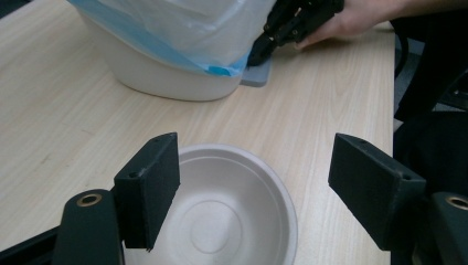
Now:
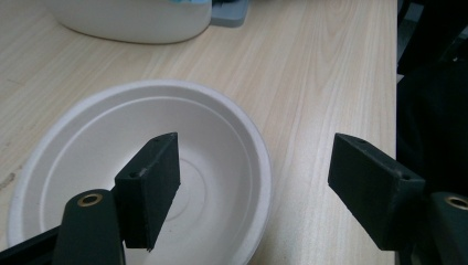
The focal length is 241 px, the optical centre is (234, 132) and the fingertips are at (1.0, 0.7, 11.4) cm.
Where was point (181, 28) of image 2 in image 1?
[216, 89]
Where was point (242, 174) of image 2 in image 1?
[272, 219]
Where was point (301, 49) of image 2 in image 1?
[315, 108]
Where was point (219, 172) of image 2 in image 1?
[251, 215]
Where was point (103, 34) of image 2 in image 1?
[152, 91]
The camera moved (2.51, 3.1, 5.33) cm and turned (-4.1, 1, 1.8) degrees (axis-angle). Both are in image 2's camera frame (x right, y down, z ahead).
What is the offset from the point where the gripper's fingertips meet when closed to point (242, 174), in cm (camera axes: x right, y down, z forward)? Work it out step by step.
Match in image 1: (272, 219)
Lens distortion: small
With the camera's turn undone = (272, 219) rotated by (4.1, -1, -1.8) degrees = (269, 199)
Disparity in x = 269 - 242 = 27 px
Pixels from centre = 269 - 234 = 35 px
Depth = (focal length * move right - pixels from centre * move ahead) / disparity = (241 * 2.51 - 35 * 5.33) / 27 = (604.91 - 186.55) / 27 = 418.36 / 27 = 15.5 cm
Right of the camera = (x - centre x) * depth / focal length = (242 - 234) * 15.5 / 241 = 0.5 cm
Down from the camera = (y - centre y) * depth / focal length = (174 - 132) * 15.5 / 241 = 2.7 cm
From the fingertips = (right, down, depth) - fingertips = (0.5, 2.7, 15.5) - (1.0, 0.7, 11.4) = (-0.5, 2.0, 4.1) cm
If I closed now, would that point be between the fingertips? no
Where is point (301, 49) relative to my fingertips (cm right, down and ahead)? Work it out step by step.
Match in image 1: (315, 108)
Lens distortion: small
With the camera's turn undone = (315, 108) rotated by (4.1, -1, -1.8) degrees = (310, 88)
Disparity in y = 88 - 49 = 39 px
Pixels from centre = 88 - 132 = -44 px
Depth = (focal length * move down - pixels from centre * move ahead) / disparity = (241 * 3.1 - (-44) * 5.33) / 39 = (747.1 - (-234.52)) / 39 = 981.62 / 39 = 25.2 cm
Right of the camera: about 7.1 cm
Down from the camera: about -8.8 cm
From the fingertips = (right, down, depth) - fingertips = (7.1, -8.8, 25.2) - (1.0, 0.7, 11.4) = (6.1, -9.5, 13.8) cm
If I closed now, would that point be between the fingertips? no
